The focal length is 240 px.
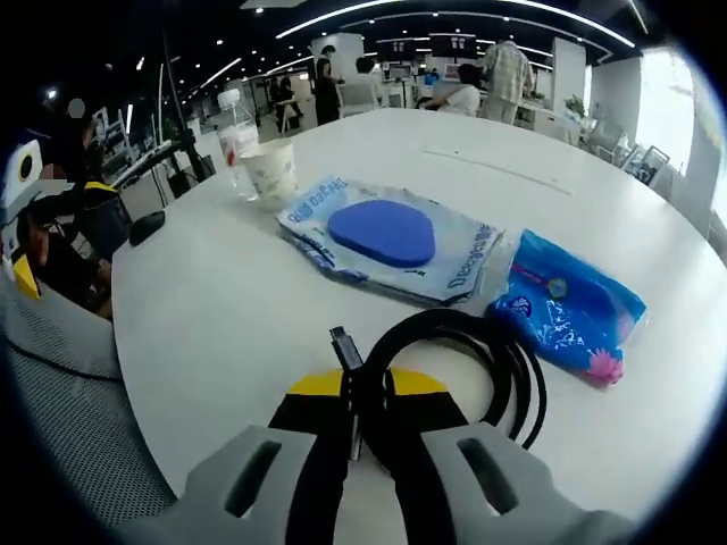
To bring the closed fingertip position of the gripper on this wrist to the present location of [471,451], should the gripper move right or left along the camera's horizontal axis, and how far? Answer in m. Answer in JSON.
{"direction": "right", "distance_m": 0.020}

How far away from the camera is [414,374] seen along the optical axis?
10.1 cm

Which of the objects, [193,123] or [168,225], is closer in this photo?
[168,225]

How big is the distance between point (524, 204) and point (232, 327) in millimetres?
354

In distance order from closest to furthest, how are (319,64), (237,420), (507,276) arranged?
(237,420) < (507,276) < (319,64)

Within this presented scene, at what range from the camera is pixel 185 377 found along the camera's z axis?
13.3cm

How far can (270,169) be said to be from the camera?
0.24 metres

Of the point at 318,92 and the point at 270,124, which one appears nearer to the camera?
the point at 318,92

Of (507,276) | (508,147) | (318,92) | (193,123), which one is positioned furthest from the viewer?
(318,92)

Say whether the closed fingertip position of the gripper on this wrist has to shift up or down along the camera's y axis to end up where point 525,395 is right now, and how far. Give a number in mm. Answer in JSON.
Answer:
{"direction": "down", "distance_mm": 21}

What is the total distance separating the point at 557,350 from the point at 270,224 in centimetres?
31.1

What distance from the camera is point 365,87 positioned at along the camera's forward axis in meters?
2.24

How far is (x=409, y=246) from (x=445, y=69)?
3.28 metres

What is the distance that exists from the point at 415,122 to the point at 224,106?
590mm

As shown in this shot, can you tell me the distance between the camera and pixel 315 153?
18.21 inches

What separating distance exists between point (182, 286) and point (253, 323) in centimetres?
12.4

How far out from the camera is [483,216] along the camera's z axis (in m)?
0.24

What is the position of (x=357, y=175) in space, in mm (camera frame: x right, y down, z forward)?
(-15, -142, 347)

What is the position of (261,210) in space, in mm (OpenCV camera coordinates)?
(-145, -79, 302)

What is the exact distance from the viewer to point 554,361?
118mm

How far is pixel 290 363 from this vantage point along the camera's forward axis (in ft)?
0.47

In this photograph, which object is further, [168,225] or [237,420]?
[168,225]

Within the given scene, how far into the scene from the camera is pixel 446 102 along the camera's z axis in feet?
6.05

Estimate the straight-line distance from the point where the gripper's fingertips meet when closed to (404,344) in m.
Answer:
0.02

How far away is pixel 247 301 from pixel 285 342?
6.0 centimetres

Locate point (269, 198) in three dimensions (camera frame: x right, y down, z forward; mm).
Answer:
(-121, -87, 273)

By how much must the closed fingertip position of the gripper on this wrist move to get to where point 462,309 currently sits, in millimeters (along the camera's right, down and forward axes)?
(57, -26, 33)
